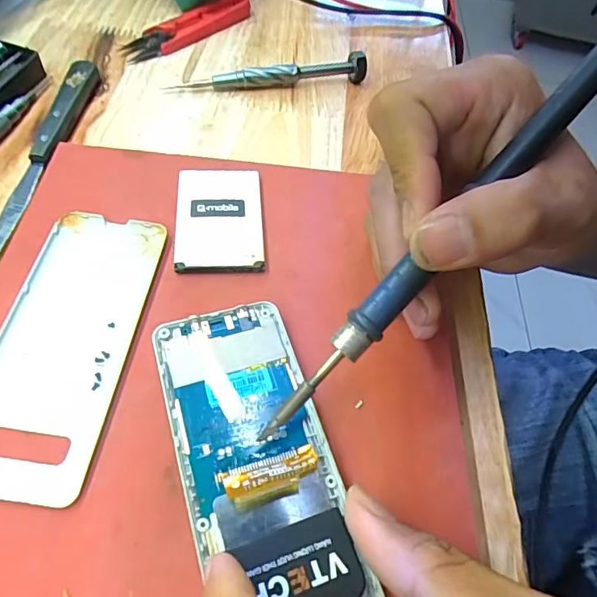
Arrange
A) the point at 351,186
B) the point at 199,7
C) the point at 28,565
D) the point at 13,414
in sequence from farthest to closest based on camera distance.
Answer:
the point at 199,7 > the point at 351,186 > the point at 13,414 > the point at 28,565

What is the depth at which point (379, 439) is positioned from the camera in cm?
17.3

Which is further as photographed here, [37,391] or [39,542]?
[37,391]

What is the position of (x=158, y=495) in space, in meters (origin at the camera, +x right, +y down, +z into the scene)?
(-0.047, 0.066, 0.154)

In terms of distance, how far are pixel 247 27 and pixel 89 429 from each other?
11.70 inches

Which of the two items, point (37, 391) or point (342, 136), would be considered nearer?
point (37, 391)

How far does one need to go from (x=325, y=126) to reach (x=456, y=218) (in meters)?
0.166

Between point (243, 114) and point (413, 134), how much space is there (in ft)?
0.522

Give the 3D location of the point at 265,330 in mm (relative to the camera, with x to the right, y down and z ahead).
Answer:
(-13, 13, 185)

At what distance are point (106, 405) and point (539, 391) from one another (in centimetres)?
28.9

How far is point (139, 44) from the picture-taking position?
30.0cm

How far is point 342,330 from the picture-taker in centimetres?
15.3

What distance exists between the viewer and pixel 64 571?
0.139 m

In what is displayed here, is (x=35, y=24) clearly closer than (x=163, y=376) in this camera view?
No

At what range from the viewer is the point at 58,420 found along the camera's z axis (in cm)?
16.4

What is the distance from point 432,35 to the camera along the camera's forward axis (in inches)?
14.25

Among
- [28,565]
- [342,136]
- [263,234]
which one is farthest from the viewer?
[342,136]

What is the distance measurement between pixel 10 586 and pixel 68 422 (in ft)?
0.166

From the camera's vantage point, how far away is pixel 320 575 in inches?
5.44

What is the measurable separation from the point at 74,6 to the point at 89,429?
0.313m

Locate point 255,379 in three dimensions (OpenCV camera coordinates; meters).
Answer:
(-0.016, 0.030, 0.173)

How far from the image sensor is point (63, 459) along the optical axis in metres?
0.157

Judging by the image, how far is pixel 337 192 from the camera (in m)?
0.239
